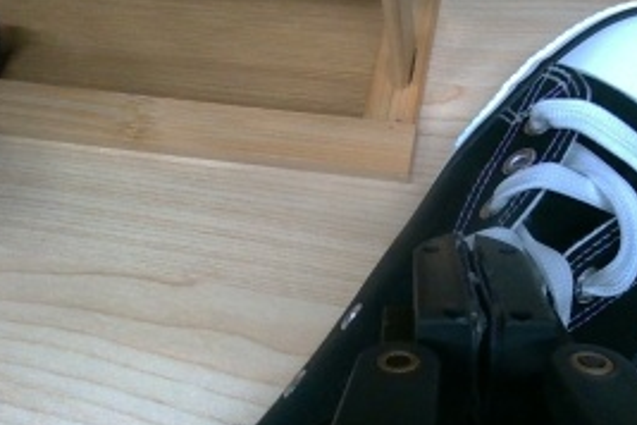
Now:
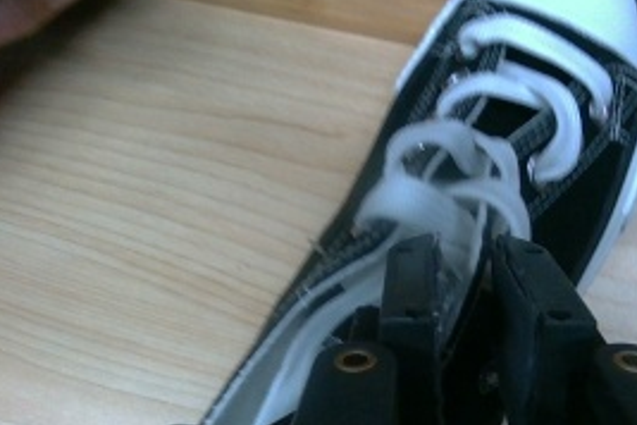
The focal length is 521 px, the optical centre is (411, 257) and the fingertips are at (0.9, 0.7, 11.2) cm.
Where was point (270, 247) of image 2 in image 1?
out of view
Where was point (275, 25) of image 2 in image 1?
[115, 157]
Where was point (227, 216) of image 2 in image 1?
[74, 393]
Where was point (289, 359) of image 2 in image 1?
out of view
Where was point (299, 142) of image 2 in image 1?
[146, 295]
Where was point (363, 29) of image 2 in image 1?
[208, 154]
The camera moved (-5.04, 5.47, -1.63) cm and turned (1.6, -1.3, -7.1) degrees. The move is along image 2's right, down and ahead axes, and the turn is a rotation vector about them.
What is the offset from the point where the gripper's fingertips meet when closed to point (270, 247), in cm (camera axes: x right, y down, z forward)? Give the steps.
Match in image 1: out of view, so can't triangulate
Estimated depth ≈ 19.7 cm
Right of the camera = (x - centre x) * depth / focal length = (270 - 411) * 19.7 / 521 = -5.3 cm
Down from the camera = (y - centre y) * depth / focal length = (247 - 257) * 19.7 / 521 = -0.4 cm
From the fingertips = (right, down, depth) - fingertips = (-5.3, -0.4, 19.7) - (0.9, 0.7, 11.2) = (-6.2, -1.1, 8.5) cm
Is that point where the fingertips would close? no
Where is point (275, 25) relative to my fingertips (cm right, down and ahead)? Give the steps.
Match in image 1: (115, 157)
Lens distortion: small
Without the rotation = (115, 157) rotated by (-1.6, 1.3, 7.1) degrees = (145, 139)
Parallax in x = 145 - 275 = -130 px
Pixels from centre = 145 - 411 = -266 px
Depth = (focal length * move right - pixels from centre * move ahead) / parallax = (521 * (-5.04) - (-266) * (-1.63)) / (-130) = (-2625.84 - 433.58) / (-130) = -3059.42 / (-130) = 23.5 cm
Right of the camera ≈ -6.2 cm
Down from the camera ≈ -10.6 cm
From the fingertips = (right, down, depth) - fingertips = (-6.2, -10.6, 23.5) - (0.9, 0.7, 11.2) = (-7.1, -11.3, 12.3) cm
Is that point where the fingertips would close? no
